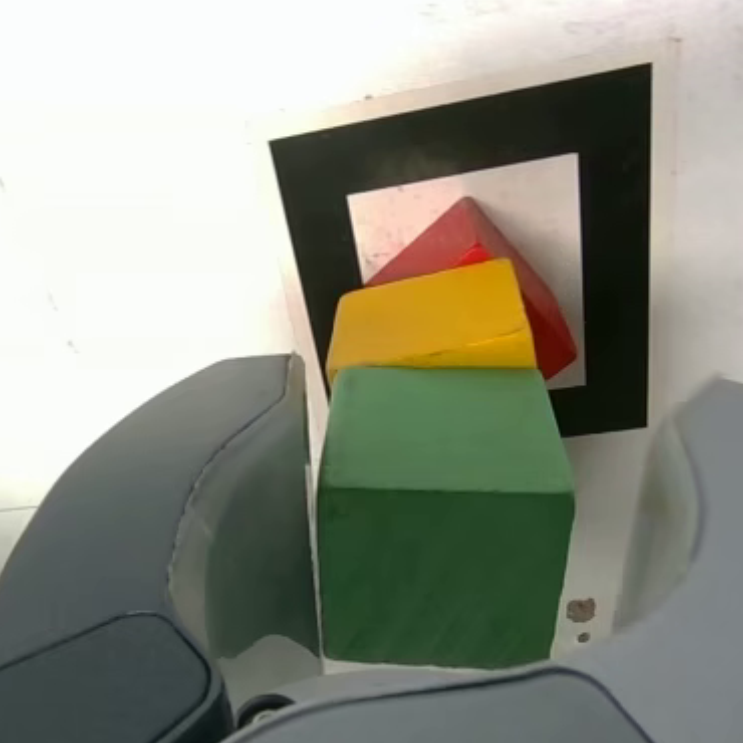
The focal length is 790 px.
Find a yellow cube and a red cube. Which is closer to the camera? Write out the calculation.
Yellow cube: pixel (432, 324), depth ≈ 15.6 cm
Red cube: pixel (470, 256), depth ≈ 18.3 cm
Compare the depths: 15.6 < 18.3
Closer to the camera: yellow cube
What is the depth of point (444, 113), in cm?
20.2
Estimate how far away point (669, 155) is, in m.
0.201
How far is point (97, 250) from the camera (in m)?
0.233
